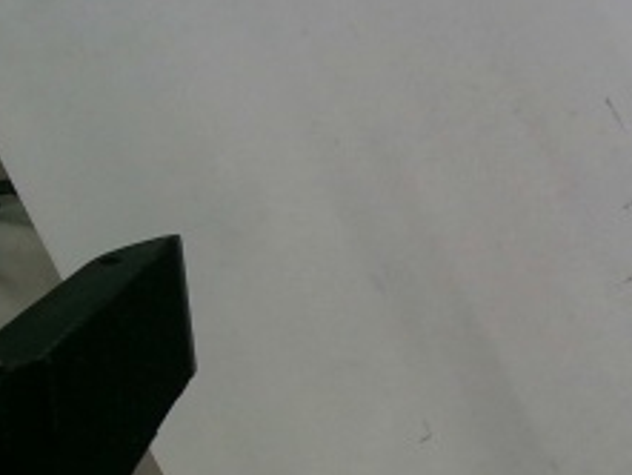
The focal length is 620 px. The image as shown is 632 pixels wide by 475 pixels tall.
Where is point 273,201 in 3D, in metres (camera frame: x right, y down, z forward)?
(-0.017, -0.015, 0.267)

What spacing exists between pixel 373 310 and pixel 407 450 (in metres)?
0.06

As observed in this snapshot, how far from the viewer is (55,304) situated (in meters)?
0.08

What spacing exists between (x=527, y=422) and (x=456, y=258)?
0.239 feet

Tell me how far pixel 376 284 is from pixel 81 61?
15.9 centimetres

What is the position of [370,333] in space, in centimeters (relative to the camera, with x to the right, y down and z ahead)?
(2.3, 3.9, 25.8)

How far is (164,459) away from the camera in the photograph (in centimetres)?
26.6

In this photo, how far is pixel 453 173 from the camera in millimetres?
258

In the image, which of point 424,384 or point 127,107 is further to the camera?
point 127,107

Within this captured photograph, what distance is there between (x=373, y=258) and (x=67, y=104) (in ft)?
0.48

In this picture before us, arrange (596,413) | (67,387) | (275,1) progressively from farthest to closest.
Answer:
(275,1) → (596,413) → (67,387)

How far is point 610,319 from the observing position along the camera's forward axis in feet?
0.80

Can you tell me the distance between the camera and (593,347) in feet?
0.80

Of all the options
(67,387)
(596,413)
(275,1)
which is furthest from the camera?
(275,1)

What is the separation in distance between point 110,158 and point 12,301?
177mm

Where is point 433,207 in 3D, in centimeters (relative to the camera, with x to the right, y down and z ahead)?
(5.0, -1.3, 25.8)

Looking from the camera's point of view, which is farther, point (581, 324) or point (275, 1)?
point (275, 1)

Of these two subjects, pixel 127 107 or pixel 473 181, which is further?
pixel 127 107

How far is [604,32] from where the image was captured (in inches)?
9.96

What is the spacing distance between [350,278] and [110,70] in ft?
0.45

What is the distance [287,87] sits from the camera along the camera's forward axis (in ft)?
0.89

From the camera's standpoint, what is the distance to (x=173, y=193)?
27.4 centimetres

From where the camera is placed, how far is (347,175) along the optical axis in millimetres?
264
